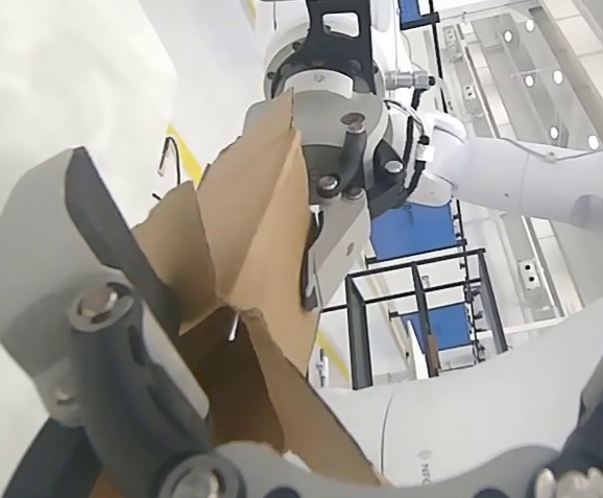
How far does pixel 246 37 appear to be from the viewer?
9.767ft

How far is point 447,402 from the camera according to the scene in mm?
481

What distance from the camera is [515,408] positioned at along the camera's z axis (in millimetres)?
430

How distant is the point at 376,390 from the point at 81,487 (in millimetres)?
492

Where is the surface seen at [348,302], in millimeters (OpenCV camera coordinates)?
(244, 269, 2629)

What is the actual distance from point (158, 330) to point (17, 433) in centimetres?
33.1

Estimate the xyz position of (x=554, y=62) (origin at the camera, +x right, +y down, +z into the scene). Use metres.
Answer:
(3.209, -2.349, 5.694)

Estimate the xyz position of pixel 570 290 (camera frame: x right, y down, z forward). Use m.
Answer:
(2.741, 0.469, 4.880)

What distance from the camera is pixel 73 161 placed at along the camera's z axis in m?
0.100

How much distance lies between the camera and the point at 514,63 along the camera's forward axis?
5938 mm

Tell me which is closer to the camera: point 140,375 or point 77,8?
point 140,375

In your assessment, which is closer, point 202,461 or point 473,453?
point 202,461

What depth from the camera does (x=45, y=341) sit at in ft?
0.277

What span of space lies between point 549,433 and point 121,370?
16.22 inches

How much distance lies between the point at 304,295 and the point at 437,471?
33.8cm

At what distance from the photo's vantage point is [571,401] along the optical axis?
0.396 m

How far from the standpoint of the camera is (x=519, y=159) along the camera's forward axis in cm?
54.1

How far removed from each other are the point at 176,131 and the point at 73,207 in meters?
2.008

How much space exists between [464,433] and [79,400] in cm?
43.3

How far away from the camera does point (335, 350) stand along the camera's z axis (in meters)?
3.315
